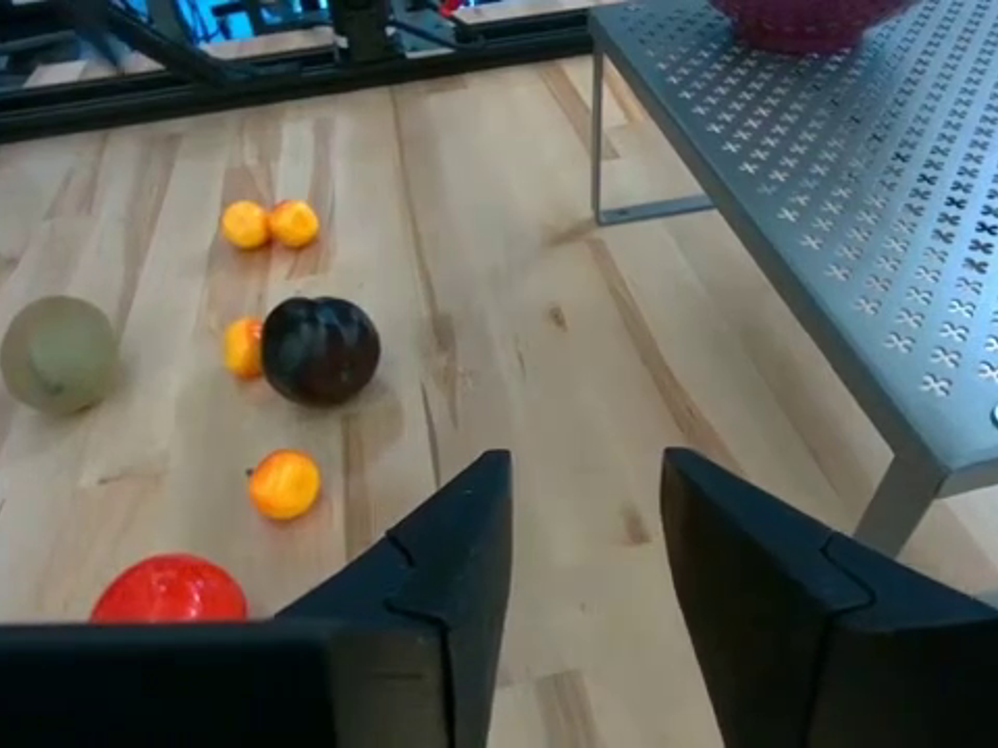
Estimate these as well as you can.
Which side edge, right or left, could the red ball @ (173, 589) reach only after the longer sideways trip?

Right

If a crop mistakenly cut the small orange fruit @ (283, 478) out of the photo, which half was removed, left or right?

Left

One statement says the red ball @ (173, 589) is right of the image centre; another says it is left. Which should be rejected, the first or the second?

The first

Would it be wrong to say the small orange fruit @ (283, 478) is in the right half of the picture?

Yes

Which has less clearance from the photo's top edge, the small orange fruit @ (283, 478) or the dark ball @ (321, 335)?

The dark ball

